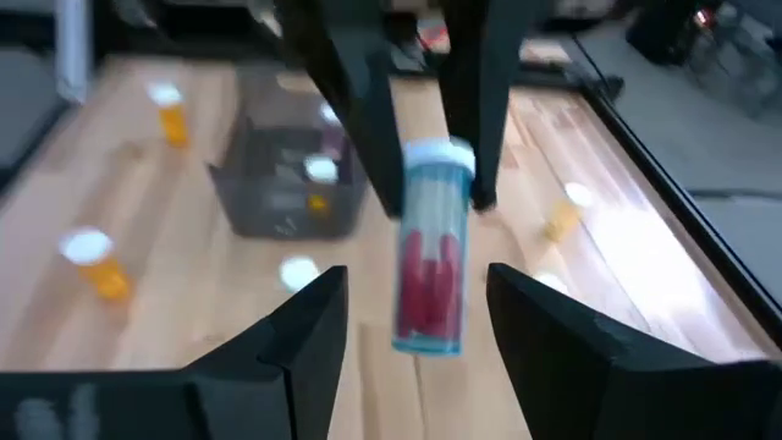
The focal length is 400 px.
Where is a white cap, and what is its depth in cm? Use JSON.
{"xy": [86, 245], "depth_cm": 27.6}
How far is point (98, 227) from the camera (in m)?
0.357
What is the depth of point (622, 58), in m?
3.054
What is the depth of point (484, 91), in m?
0.129
